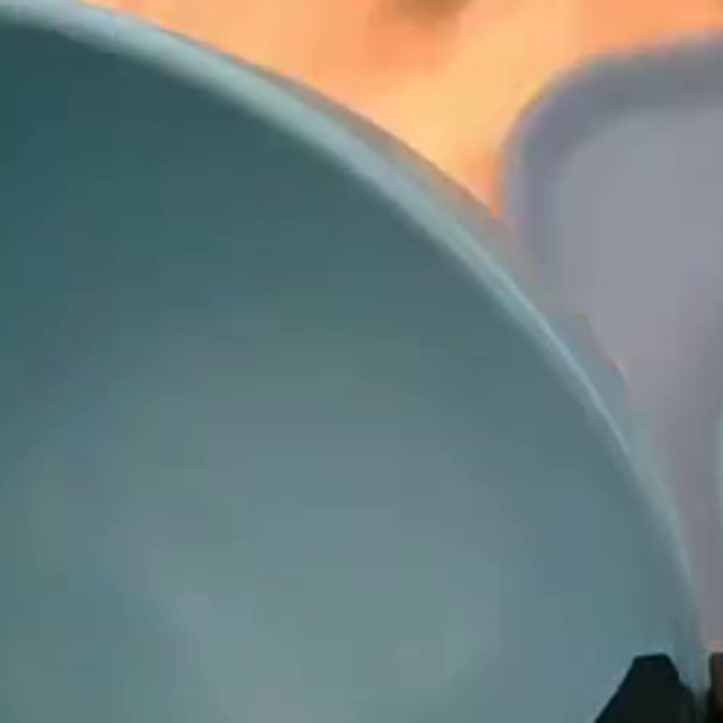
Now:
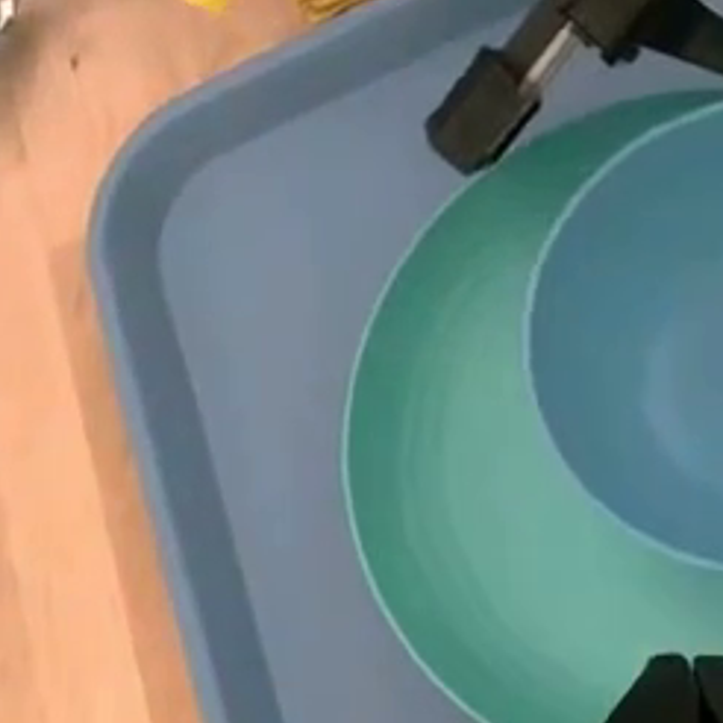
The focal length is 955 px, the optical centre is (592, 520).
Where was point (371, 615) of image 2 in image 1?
[697, 575]
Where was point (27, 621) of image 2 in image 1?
hidden
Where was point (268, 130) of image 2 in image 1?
[694, 112]
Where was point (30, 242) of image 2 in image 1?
[436, 150]
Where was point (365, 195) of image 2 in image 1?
out of view
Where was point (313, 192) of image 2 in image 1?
out of view
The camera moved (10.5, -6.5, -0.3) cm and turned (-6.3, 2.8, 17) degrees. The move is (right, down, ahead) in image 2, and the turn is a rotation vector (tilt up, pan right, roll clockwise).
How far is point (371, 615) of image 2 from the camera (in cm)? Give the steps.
Same point in image 1: (697, 575)
Lens distortion: small
Corrected for the turn = (697, 575) rotated by (6.3, -2.8, -17) degrees = (647, 445)
Disparity in x = 647 - 371 = 276 px
Pixels from centre = 647 - 592 = 55 px
Depth = (focal length * move right - pixels from centre * move ahead) / disparity = (955 * 10.5 - 55 * (-0.3)) / 276 = (10027.5 - (-16.5)) / 276 = 10044 / 276 = 36.4 cm
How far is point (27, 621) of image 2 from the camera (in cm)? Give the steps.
Same point in image 1: hidden, so can't triangulate
Estimated depth ≈ 39.4 cm
